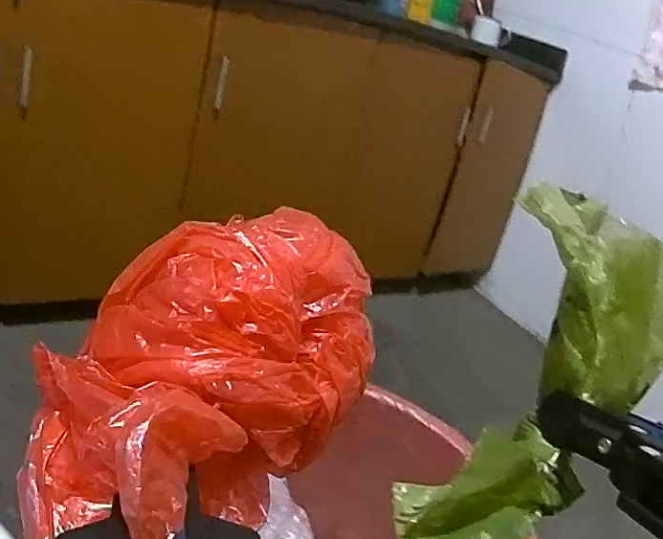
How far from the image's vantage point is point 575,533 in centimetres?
108.6

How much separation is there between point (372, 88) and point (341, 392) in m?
1.296

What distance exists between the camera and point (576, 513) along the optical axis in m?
1.143

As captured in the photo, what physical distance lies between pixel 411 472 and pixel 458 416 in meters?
0.966

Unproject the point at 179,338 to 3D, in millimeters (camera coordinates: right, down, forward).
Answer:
(-32, 15, 121)

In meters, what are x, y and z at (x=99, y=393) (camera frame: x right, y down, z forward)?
(-0.046, 0.025, 0.110)

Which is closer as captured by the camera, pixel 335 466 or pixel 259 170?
pixel 335 466

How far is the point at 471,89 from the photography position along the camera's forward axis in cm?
153.9

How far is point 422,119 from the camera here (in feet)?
4.884

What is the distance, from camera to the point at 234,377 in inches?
4.68

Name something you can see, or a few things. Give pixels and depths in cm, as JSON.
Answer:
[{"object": "crumpled red bag", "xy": [216, 359], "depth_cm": 12.0}]

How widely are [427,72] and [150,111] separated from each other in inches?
28.09

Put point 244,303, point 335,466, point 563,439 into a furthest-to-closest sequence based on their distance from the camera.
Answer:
point 335,466 → point 563,439 → point 244,303

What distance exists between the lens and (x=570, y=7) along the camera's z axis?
1666 millimetres

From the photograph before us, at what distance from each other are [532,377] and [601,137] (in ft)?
2.422

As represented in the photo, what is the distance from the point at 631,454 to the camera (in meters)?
0.159

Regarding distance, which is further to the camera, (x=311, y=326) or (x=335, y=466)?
(x=335, y=466)

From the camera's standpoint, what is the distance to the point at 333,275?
0.481ft
